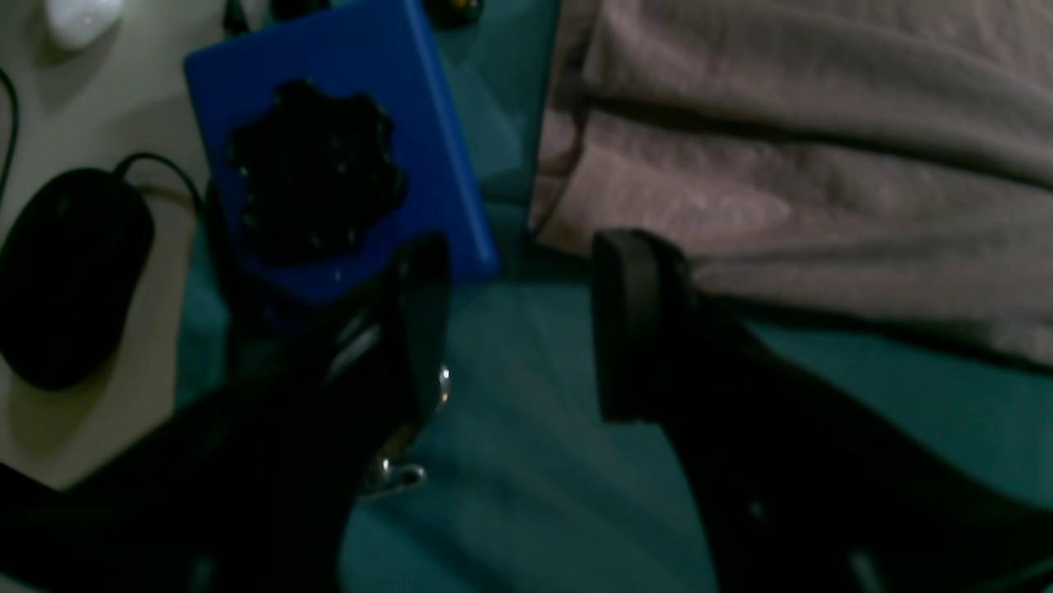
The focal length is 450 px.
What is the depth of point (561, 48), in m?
0.211
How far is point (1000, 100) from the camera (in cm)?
19.2
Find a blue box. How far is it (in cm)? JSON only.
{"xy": [329, 147], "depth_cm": 16.0}
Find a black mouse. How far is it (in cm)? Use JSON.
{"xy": [70, 264], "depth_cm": 20.5}
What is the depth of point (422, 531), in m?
0.195
